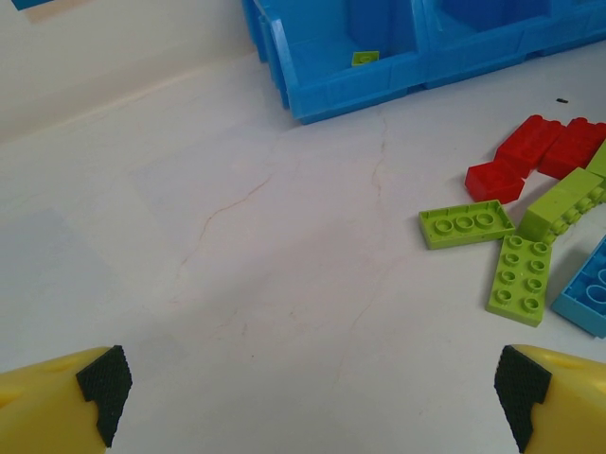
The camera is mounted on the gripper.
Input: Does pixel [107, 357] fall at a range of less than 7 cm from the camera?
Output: no
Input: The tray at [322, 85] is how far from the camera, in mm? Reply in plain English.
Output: The estimated depth of the tray at [322, 85] from the camera is 367 mm.
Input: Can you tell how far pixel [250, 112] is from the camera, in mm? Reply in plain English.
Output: Pixel [250, 112] sits 451 mm from the camera.
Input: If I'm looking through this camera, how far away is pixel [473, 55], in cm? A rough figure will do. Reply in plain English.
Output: From the viewpoint of this photo, pixel [473, 55] is 39 cm away.
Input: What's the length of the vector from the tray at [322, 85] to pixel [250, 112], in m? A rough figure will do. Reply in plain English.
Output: A string stretched from the tray at [322, 85] to pixel [250, 112] would measure 0.12 m.
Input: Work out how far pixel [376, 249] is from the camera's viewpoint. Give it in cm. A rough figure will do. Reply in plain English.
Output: In camera coordinates, pixel [376, 249] has a depth of 29 cm.
